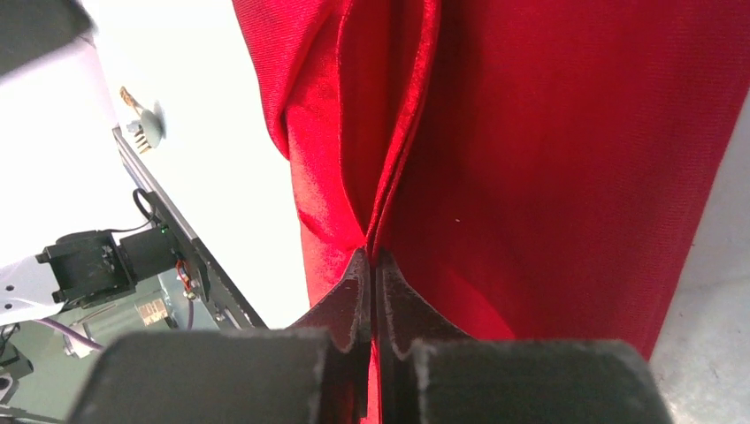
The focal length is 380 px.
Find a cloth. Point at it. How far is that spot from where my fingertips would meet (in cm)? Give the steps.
Where the fingertips would meet: at (374, 255), depth: about 14.9 cm
Cloth: at (501, 132), depth: about 10.8 cm
Forward = object depth - fingertip depth = 10.8 - 14.9 = -4.1 cm
Right of the fingertips: about 3.6 cm
Down from the fingertips: about -4.0 cm
Straight-line distance = sqrt(forward^2 + right^2 + down^2) = sqrt((-4.1)^2 + 3.6^2 + (-4.0)^2) = 6.8 cm
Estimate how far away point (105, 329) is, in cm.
82.7
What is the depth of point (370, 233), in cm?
13.0
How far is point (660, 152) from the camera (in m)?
0.083
